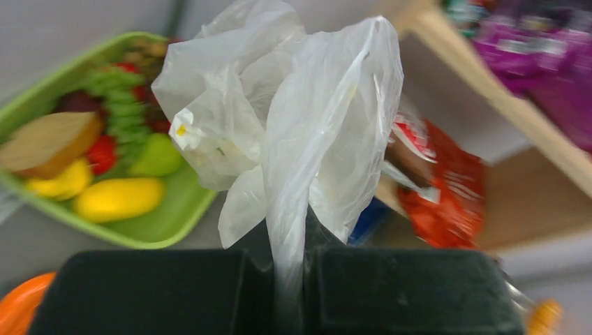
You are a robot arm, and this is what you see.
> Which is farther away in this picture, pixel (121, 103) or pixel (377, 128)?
pixel (121, 103)
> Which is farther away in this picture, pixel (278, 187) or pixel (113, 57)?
pixel (113, 57)
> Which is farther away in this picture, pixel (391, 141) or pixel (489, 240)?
pixel (489, 240)
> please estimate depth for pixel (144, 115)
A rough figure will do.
47 centimetres
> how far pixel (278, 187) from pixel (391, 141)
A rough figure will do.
32 centimetres
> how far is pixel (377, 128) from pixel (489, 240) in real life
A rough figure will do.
49 centimetres
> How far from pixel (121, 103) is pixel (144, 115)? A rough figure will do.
4 centimetres
